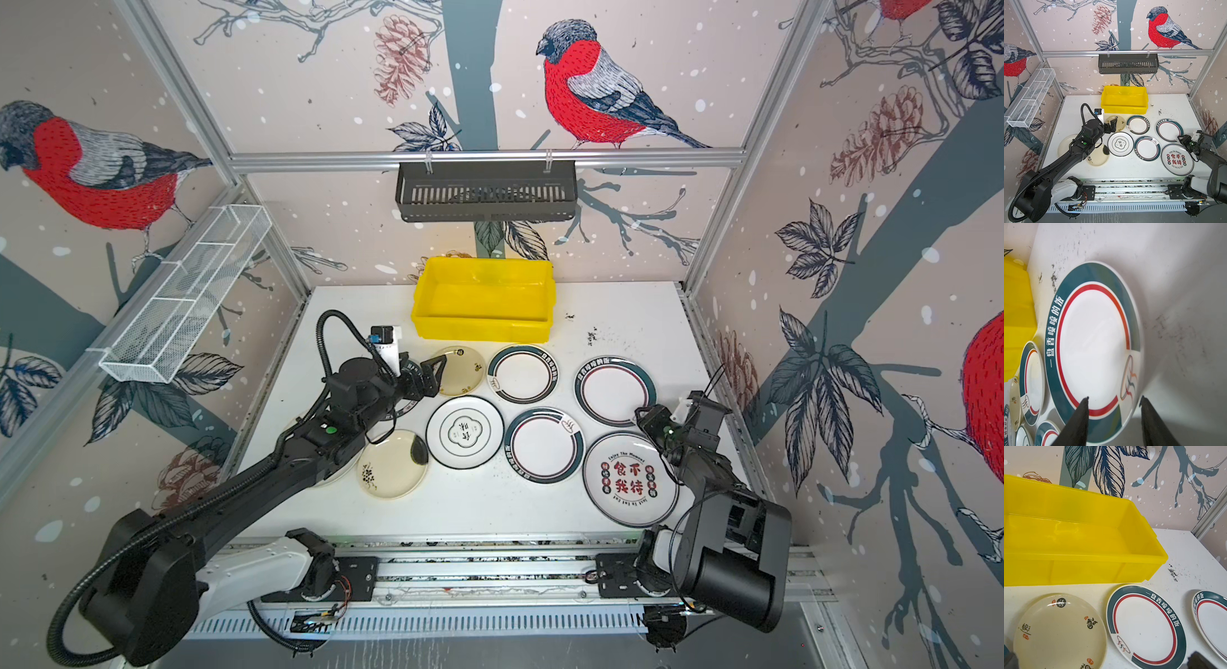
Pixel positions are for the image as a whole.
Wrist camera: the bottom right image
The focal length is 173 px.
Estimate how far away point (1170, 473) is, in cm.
57.0
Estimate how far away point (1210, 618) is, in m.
0.456
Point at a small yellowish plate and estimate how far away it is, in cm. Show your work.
Pixel: (1060, 643)
Endpoints: (1013, 644), (1107, 644)
Size in the image = 1107 − 1013 = 94 px
Real size ≈ 15.1 cm
Depth = focal length × real size / size in the image = 173 × 15.1 / 94 = 27.8 cm
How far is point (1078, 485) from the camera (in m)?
0.492
